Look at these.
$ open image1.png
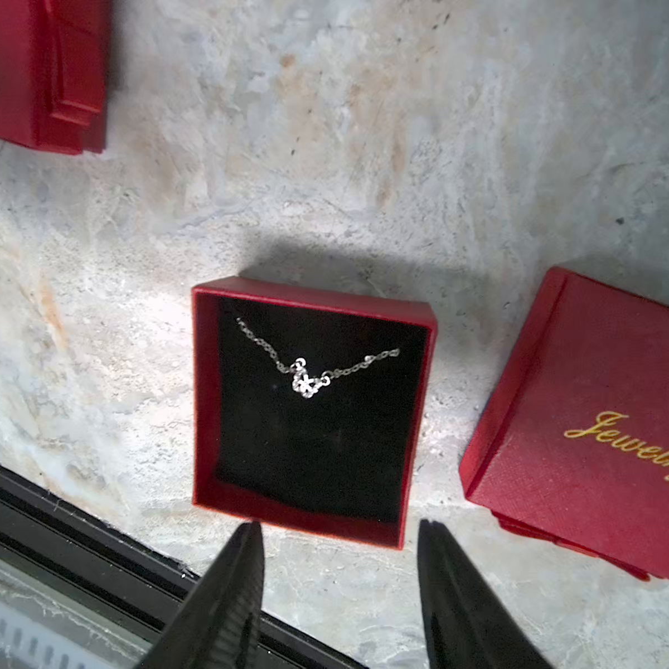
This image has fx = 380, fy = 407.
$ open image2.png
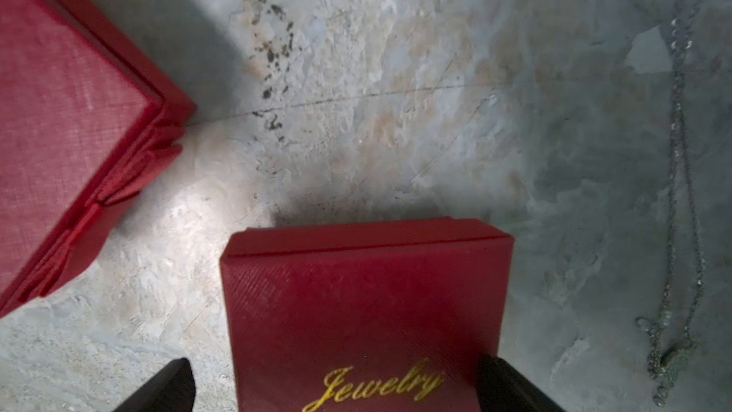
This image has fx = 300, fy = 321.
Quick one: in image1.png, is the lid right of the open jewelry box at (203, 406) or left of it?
right
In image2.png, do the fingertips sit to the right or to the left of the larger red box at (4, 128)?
right
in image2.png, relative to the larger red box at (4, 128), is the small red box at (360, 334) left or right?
right
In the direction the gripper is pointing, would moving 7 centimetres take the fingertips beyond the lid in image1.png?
yes
